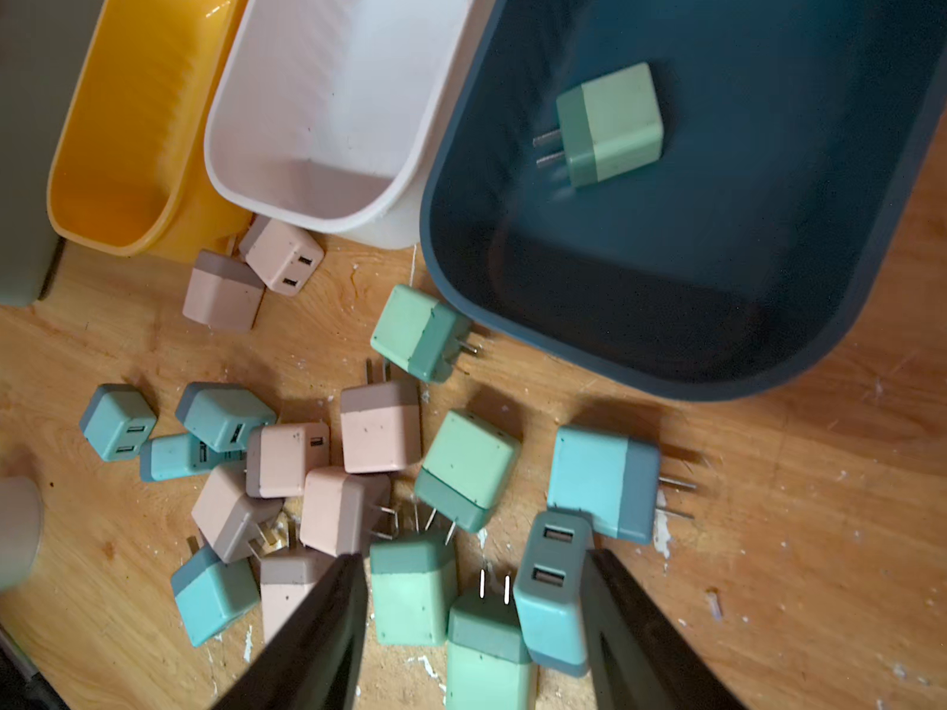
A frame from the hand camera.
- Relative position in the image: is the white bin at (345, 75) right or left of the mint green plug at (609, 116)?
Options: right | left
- left
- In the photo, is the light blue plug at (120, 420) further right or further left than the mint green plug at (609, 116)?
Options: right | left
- left
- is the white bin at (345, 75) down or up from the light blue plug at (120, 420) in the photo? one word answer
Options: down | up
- up
